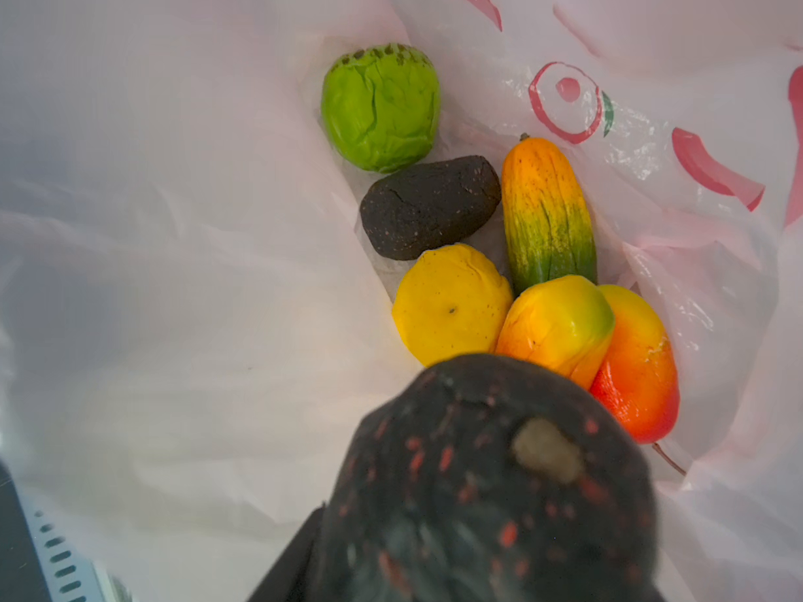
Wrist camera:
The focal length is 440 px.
- the bumpy green ball near x=381, y=86 - width: 6.7 cm
